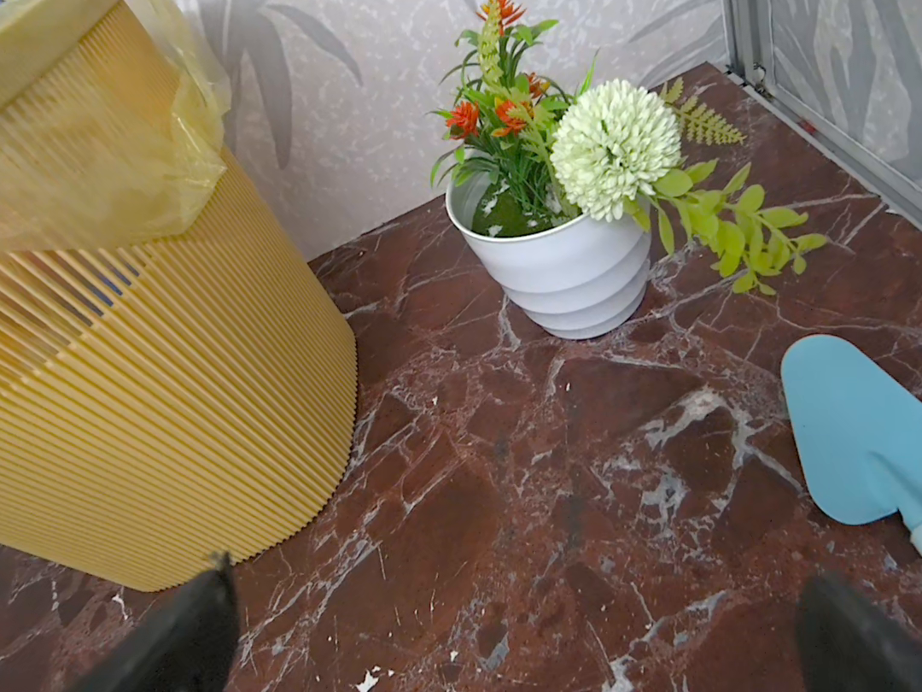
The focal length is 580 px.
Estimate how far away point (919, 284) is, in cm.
34.5
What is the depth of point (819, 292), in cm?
36.6
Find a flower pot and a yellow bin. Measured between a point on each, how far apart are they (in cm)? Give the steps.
Flower pot: at (571, 273), depth ≈ 34.4 cm
Yellow bin: at (31, 337), depth ≈ 24.5 cm
Offset across the image ≈ 24.2 cm
Depth offset = 34.4 - 24.5 = 9.9 cm
Distance = sqrt(offset across the image^2 + depth offset^2) = sqrt(24.2^2 + 9.9^2) = 26.1 cm
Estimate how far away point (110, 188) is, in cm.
26.2
